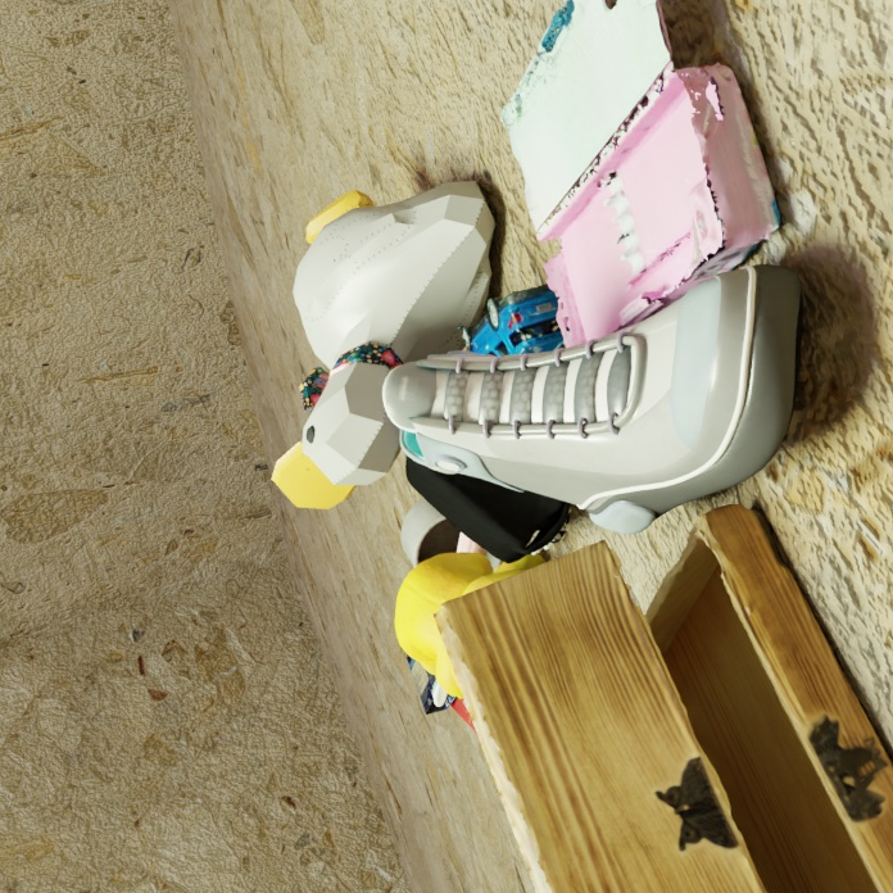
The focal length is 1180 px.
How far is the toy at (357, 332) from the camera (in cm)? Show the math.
Endpoints: (357, 190), (320, 509)
Real size: about 24.0 cm
Size in the image = sqrt((357 - 320)^2 + (509 - 190)^2) = 321 px
Distance from the camera = focal length * real size / size in the image = 1180 * 24.0 / 321 = 88.2 cm
